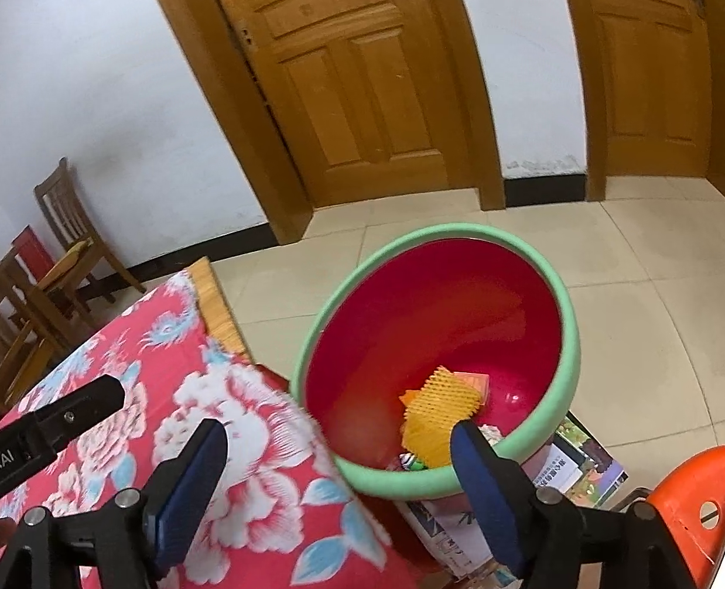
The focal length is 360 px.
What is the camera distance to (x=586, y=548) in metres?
0.054

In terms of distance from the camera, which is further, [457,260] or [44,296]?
[44,296]

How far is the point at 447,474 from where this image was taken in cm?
18.9

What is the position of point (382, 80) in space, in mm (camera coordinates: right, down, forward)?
(92, -867, 1273)

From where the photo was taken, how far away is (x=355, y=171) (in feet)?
5.197

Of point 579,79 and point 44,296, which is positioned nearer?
point 579,79

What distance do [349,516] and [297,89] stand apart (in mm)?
1581

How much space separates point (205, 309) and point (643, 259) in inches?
49.22

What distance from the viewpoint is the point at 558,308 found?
9.25 inches

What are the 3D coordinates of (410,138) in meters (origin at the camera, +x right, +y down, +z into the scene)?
(0.210, -0.665, 1.426)

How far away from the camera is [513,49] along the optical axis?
2.985ft

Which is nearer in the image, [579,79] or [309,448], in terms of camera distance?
[309,448]

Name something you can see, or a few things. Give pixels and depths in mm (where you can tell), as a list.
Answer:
- orange stool (714, 504)
- orange wrapper (474, 381): 445 mm
- yellow foam net (436, 410)

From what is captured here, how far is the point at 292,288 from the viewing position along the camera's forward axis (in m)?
1.338

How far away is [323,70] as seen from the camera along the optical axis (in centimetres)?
128.1

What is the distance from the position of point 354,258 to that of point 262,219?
0.492 meters

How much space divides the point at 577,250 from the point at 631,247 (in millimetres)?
220

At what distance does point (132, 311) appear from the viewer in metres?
0.436
